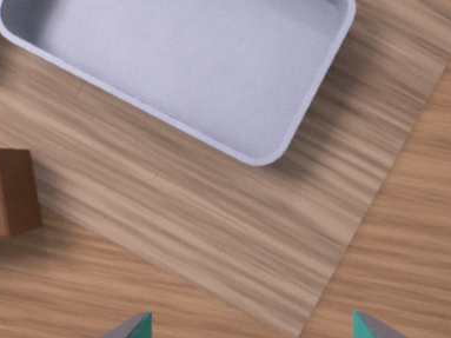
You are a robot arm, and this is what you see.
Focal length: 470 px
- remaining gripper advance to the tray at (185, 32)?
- About 0.126 m along the axis.
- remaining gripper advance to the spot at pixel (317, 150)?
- About 0.128 m along the axis.
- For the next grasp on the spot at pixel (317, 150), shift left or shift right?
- Right, no doubt.
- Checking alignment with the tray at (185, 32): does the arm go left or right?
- Pretty sure it's left.
